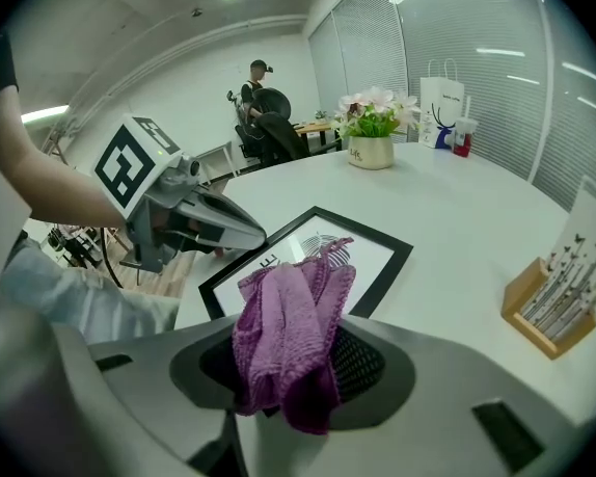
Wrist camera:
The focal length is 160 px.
What's the depth of the surface at (210, 265) in this frame? Answer: 20.5 cm.
How far is the surface at (278, 130) from me, looking through this camera? Answer: 54.9 cm.
How far from the camera would you say the surface at (356, 222) is? Answer: 20.7 cm.
The surface at (218, 261) or the surface at (396, 111), farther from camera? Answer: The surface at (396, 111).
Find the depth of the surface at (386, 301). Answer: 13.1 cm.
does the surface at (238, 159) exceed 130 cm in distance from the camera Answer: Yes.
